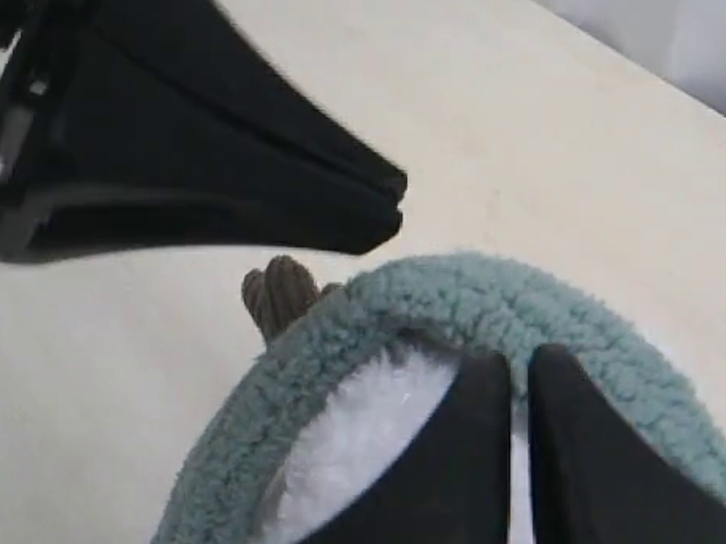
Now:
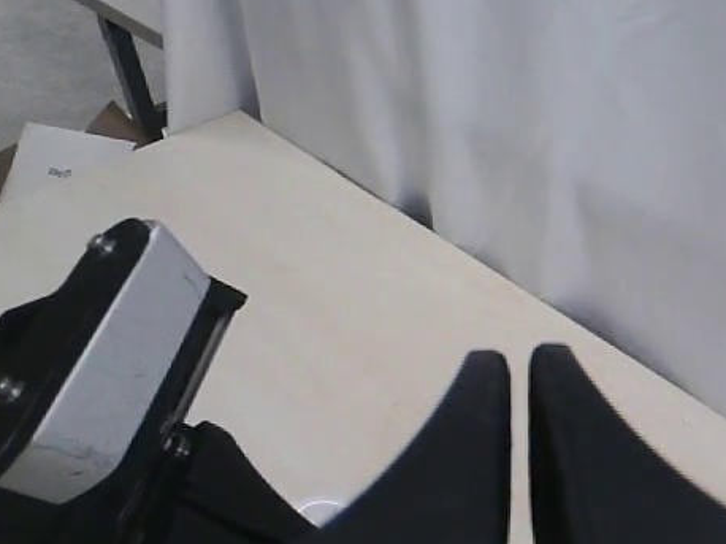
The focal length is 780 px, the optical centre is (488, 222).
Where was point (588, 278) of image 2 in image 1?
out of view
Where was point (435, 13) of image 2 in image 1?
out of view
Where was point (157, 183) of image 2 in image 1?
out of view
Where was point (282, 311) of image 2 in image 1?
[356, 82]
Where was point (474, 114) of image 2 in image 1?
out of view
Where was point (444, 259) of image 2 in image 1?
[543, 30]
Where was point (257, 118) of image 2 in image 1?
out of view
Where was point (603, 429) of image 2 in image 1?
on the gripper
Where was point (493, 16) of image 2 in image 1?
out of view
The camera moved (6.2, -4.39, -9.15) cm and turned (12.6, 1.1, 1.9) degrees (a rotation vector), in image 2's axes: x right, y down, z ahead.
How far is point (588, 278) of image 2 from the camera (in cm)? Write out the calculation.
Same point in image 1: out of view, so can't triangulate
Depth by eye ≈ 57.9 cm
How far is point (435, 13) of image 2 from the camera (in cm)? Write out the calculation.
Same point in image 1: out of view, so can't triangulate
Depth by eye ≈ 54.3 cm
